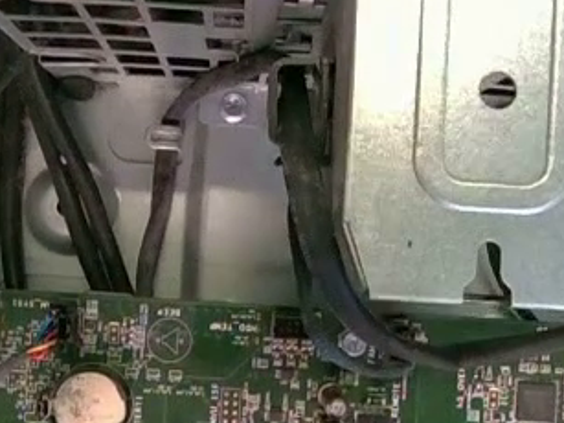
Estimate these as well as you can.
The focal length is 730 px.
Question: The drive cage at pixel (500, 63) or the spot at (68, 32): which one is nearer the camera?
Answer: the drive cage at pixel (500, 63)

Question: is the spot at (8, 102) closer than 0.5 m to the camera
(yes/no)
Answer: yes

Question: How far away does the spot at (495, 228) sit from the point where this was shot, in meters?
Answer: 0.123 m

Question: What's the z-distance of the spot at (372, 216) from the camera, in meters?
Answer: 0.122 m

